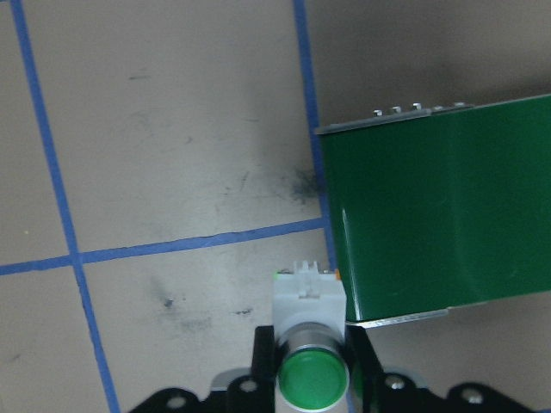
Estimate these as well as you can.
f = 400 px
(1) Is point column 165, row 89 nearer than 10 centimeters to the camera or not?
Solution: no
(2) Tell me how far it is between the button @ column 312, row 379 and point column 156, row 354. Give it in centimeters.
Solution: 30.1
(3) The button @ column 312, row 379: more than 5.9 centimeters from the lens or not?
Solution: yes
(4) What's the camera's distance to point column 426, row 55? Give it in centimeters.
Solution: 34.6
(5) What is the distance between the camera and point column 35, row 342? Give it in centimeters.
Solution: 39.5
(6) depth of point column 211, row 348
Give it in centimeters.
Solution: 39.5
